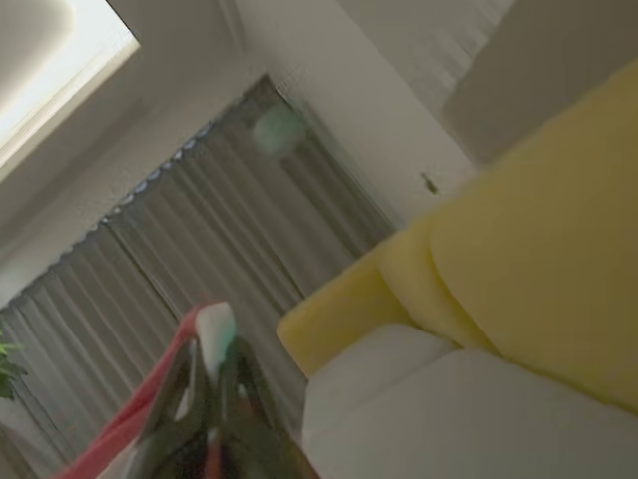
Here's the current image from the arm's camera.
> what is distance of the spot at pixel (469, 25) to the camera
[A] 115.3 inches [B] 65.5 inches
B
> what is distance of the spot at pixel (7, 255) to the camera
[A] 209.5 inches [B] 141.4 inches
B
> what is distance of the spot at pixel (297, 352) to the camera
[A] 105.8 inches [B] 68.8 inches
A
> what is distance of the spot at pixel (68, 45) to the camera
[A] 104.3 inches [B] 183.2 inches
A
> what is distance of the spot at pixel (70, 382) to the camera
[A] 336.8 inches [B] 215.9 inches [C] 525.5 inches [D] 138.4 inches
D
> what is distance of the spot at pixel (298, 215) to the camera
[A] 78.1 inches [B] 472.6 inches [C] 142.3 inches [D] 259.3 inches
C
